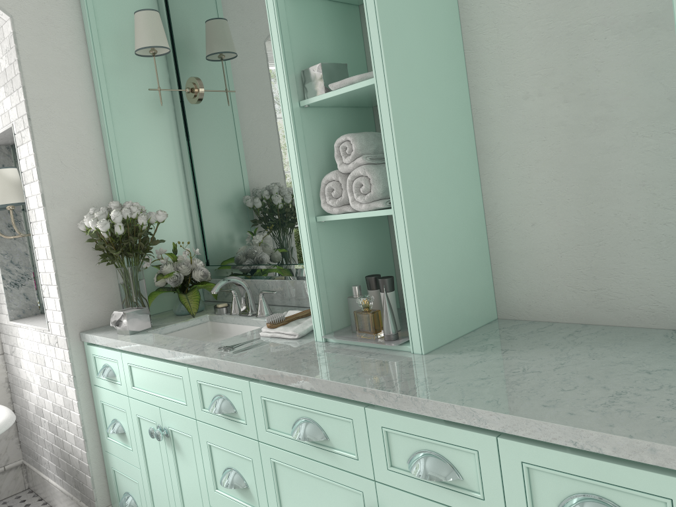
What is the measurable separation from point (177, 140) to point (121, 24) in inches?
27.0

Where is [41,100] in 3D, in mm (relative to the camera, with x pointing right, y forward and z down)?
(-1495, 2947, -646)

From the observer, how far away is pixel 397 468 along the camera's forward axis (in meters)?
1.55

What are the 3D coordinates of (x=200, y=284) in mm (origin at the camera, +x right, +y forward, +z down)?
(-730, 3103, 293)

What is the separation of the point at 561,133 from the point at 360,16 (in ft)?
3.16

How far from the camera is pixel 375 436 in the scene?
158 cm

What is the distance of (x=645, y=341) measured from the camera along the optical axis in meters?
1.62

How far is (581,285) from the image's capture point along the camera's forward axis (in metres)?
1.86

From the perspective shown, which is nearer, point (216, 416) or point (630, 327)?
point (630, 327)

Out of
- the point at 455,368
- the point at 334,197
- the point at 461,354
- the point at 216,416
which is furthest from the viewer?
the point at 216,416

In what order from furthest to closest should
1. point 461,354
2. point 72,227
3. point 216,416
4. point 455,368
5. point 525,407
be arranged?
point 72,227 > point 216,416 > point 461,354 > point 455,368 > point 525,407

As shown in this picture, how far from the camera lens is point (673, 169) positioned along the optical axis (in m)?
1.63

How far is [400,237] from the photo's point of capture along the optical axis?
179 cm

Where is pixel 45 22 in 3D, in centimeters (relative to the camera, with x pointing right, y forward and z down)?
(-149, 298, -105)

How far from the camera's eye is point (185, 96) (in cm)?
331

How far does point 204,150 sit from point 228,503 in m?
1.84

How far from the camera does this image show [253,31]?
2812 mm

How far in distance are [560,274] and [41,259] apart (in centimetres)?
255

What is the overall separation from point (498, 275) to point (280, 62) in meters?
1.08

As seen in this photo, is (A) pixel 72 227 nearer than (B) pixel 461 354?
No

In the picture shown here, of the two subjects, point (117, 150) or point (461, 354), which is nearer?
point (461, 354)

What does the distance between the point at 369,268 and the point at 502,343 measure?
2.17ft

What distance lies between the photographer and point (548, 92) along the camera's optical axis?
1.85 m
